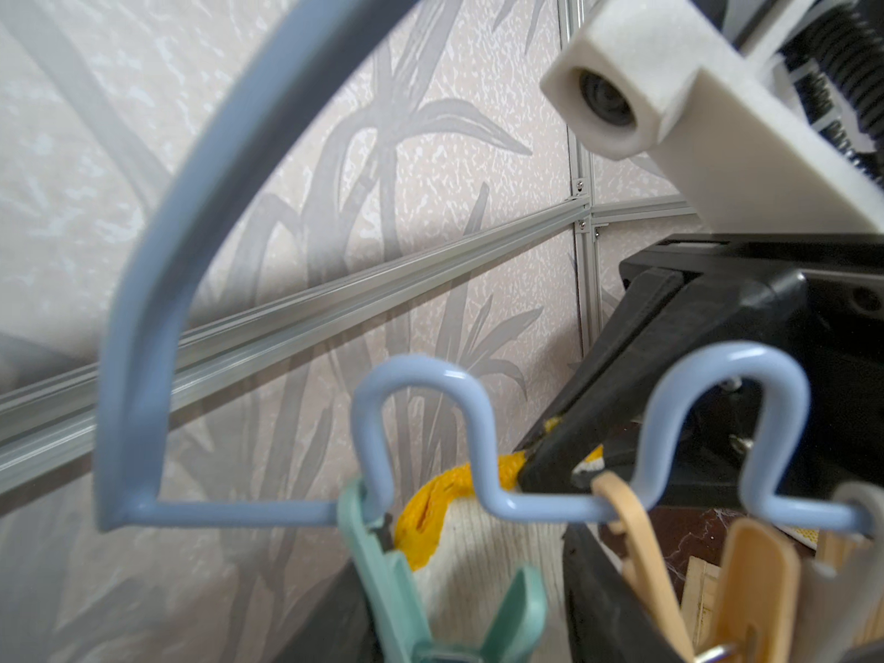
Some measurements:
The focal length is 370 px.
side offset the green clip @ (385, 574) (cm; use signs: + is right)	-2
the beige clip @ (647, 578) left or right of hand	right
